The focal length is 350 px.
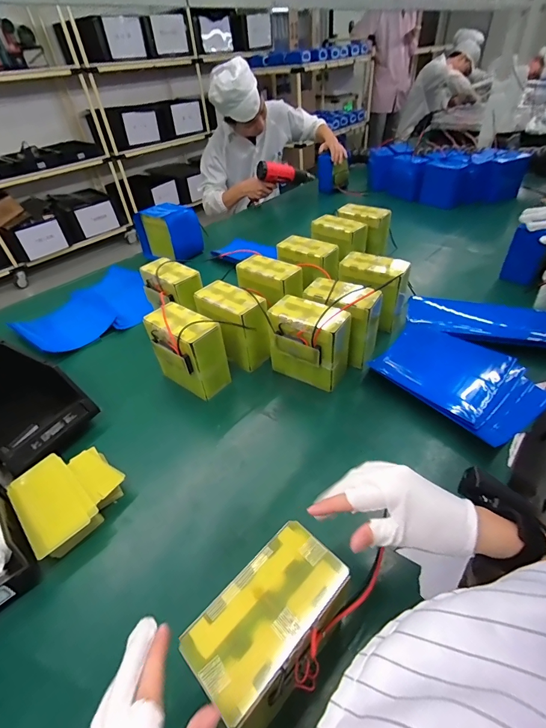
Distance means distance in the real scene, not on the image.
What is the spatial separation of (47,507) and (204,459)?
0.752 feet

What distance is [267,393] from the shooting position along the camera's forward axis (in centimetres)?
70.3

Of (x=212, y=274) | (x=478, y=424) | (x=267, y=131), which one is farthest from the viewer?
(x=267, y=131)

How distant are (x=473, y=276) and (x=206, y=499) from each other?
1.02 meters

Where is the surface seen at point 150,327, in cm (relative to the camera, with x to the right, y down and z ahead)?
(-23.1, -6.8, 64.9)

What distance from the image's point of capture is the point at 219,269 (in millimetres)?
1186

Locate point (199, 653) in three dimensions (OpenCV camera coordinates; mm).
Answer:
(-57, 227, 271)

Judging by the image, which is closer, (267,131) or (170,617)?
(170,617)

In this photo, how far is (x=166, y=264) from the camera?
2.702ft

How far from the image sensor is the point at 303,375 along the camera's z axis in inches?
27.20

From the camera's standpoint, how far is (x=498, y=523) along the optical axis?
13.08 inches

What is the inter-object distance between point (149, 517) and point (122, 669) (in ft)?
0.86

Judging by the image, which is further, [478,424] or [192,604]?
[478,424]

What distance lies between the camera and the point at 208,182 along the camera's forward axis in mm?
1651

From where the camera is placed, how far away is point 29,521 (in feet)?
1.57

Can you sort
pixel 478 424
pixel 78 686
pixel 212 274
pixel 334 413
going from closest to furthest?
pixel 78 686 → pixel 478 424 → pixel 334 413 → pixel 212 274

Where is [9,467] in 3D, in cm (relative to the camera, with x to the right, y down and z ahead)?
(-42.8, 16.8, 56.2)

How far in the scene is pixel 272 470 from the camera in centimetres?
56.0

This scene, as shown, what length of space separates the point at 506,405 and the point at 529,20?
2.01 metres

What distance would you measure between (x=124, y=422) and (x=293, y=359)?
34.5 cm

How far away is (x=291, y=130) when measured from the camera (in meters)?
1.80

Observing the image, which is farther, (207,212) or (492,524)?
(207,212)

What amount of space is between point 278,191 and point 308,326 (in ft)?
5.07
